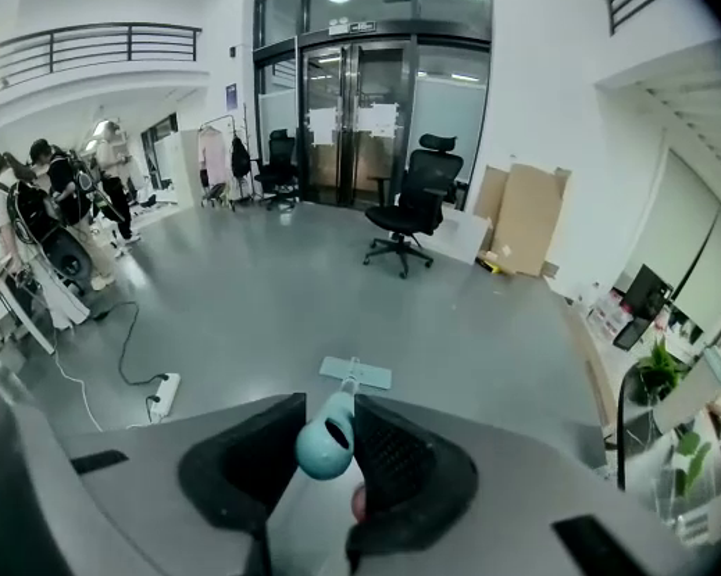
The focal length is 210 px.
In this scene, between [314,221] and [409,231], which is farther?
[314,221]

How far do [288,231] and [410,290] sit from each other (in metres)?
1.575

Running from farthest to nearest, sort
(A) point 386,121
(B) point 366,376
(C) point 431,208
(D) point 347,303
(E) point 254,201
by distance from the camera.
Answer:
1. (E) point 254,201
2. (A) point 386,121
3. (C) point 431,208
4. (D) point 347,303
5. (B) point 366,376

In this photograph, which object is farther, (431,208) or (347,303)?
(431,208)

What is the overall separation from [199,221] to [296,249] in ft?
5.967

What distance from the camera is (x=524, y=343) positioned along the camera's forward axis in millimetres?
1373

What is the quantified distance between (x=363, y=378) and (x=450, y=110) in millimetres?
3086

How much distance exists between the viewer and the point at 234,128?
7.739ft

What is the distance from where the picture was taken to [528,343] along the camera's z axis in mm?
1377

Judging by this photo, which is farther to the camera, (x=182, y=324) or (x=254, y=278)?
(x=254, y=278)

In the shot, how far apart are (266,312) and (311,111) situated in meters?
2.979

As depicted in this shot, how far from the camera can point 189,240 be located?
1.971m

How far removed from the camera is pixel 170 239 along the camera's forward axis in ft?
6.441

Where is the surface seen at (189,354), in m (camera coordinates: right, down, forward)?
(-0.955, 0.384, 0.933)

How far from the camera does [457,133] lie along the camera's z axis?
7.241 ft

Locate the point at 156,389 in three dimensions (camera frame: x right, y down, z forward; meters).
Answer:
(-1.020, 0.526, 0.716)

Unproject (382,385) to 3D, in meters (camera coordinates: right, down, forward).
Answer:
(0.119, 0.494, 1.016)

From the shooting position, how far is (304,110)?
2469 mm

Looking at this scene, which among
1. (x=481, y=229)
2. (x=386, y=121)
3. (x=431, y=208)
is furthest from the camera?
(x=386, y=121)

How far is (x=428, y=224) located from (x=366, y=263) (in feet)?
2.135

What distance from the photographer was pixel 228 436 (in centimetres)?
5.3

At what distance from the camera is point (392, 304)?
1532mm

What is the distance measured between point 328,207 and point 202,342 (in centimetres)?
275.3
